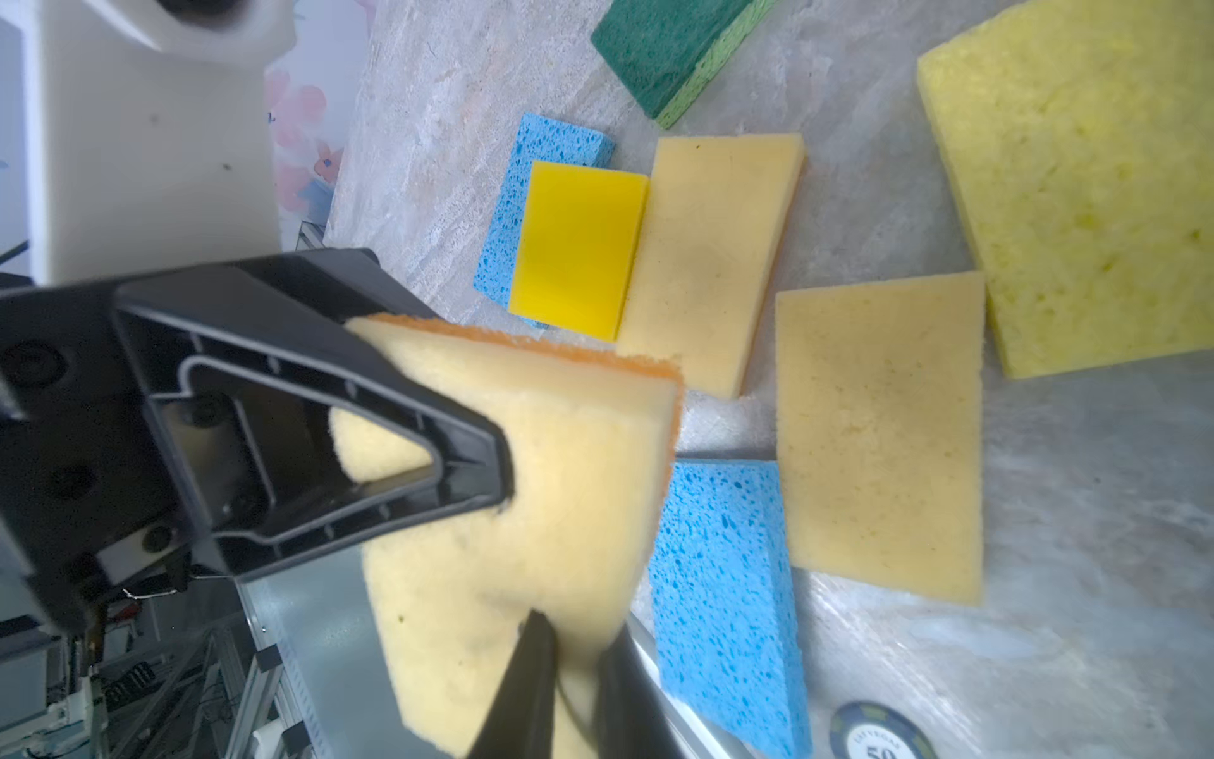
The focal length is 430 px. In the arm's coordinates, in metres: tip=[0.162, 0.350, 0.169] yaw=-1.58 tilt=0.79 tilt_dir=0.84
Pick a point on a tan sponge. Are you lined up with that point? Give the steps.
Tan sponge: at (577, 473)
Spot straight below the gripper: (733, 501)
Offset right in the picture ≈ 0.016 m (as if seen from straight overhead; perspective puts the point's pixel left of the landing spot)
Offset up in the picture ≈ 0.036 m
Picture right, in the arm's axes = (cos(yaw), sin(yaw)) = (cos(-1.58), sin(-1.58)) = (-0.009, -1.000)
Picture up, in the arm's axes = (-sin(yaw), cos(yaw)) = (1.000, -0.009)
Move = offset right * picture right + offset up * picture up = 0.016 * (-0.009, -1.000) + 0.036 * (1.000, -0.009) = (0.036, -0.016) m
New position = tip + move = (0.162, 0.350) + (0.036, -0.016) = (0.198, 0.334) m
Length of the move = sqrt(0.036^2 + (-0.016)^2) = 0.039 m
Lined up (within 0.02 m)? 0.039 >= 0.02, so no
